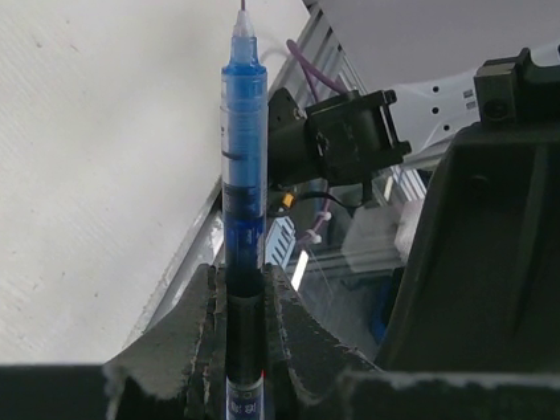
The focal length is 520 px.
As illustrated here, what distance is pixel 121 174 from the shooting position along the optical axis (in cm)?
39.3

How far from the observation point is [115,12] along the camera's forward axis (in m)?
0.419

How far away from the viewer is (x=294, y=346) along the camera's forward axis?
8.7 centimetres

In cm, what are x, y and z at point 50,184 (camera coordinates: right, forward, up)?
(-15.5, 34.1, 1.7)

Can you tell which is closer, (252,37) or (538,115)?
(252,37)

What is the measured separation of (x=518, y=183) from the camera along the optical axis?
0.132 m

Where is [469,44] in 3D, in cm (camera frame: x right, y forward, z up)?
(25.9, 72.8, 22.8)

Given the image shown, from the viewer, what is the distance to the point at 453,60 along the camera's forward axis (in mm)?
751

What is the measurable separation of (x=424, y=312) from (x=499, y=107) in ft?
0.196

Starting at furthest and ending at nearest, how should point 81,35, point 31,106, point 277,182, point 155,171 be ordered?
point 277,182 → point 155,171 → point 81,35 → point 31,106

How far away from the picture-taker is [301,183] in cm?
54.7

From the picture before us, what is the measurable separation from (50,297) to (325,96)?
18.80 inches

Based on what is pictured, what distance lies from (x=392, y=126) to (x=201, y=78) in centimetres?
18.4

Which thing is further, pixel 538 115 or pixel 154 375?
pixel 538 115

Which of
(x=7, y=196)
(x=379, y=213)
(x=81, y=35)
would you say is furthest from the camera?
(x=379, y=213)

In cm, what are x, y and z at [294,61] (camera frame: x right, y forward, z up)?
(1.7, 65.0, 18.5)

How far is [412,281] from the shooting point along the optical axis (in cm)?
12.2

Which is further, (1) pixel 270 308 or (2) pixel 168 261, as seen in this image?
(2) pixel 168 261

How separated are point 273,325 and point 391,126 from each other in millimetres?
393

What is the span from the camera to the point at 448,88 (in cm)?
45.5

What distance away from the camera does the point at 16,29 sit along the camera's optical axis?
0.341 metres

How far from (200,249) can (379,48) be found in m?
0.467

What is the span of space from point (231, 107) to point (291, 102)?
0.517m
